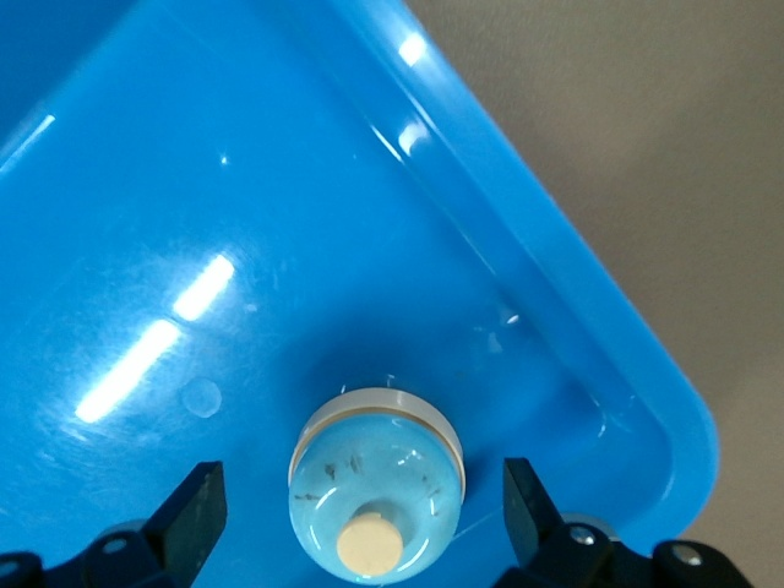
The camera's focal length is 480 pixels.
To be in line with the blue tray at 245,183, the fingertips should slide 3.9 cm to the left.
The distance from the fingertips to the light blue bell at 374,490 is 2.5 cm.
